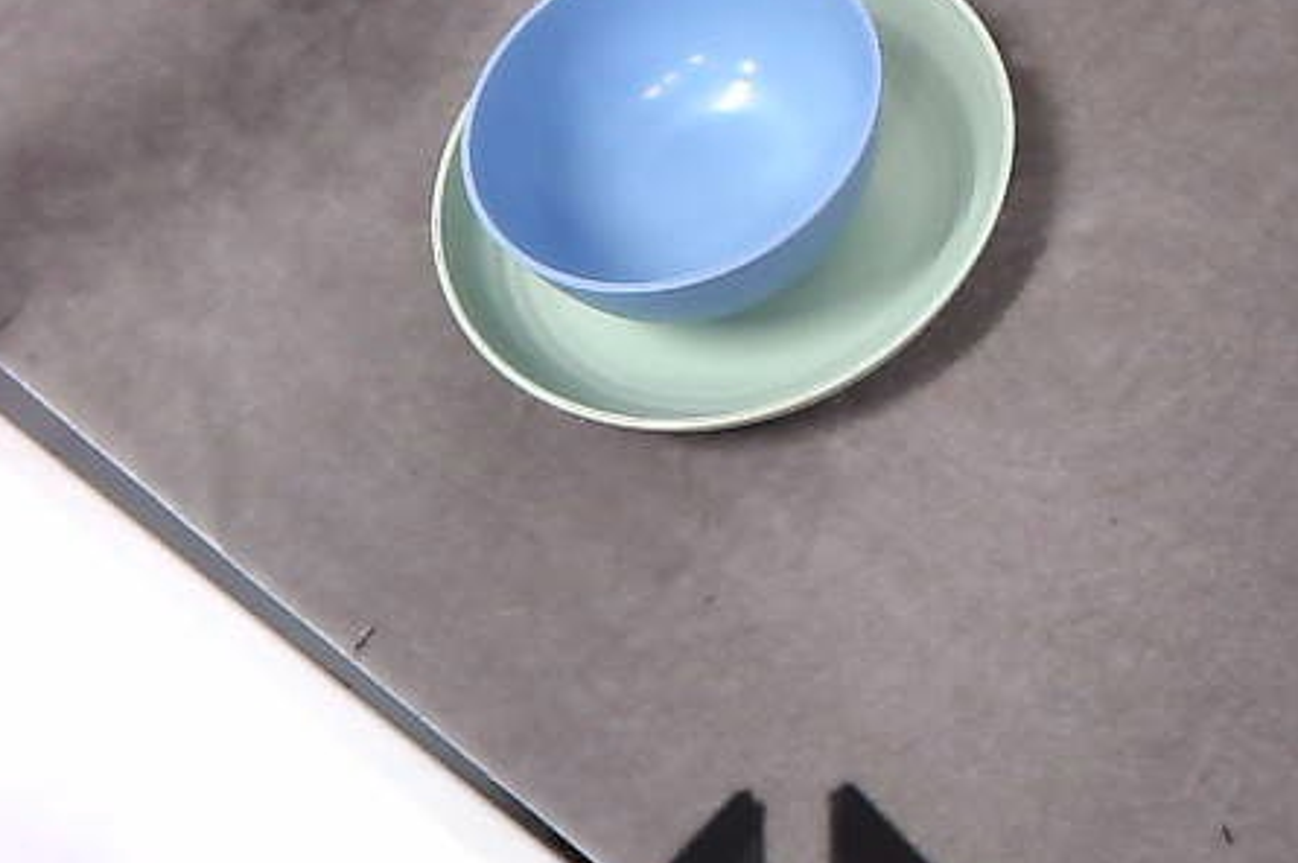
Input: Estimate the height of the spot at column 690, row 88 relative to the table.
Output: 18 mm
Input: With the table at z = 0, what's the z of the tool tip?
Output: 244 mm
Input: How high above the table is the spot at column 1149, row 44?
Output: 0 mm
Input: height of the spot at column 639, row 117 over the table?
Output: 17 mm
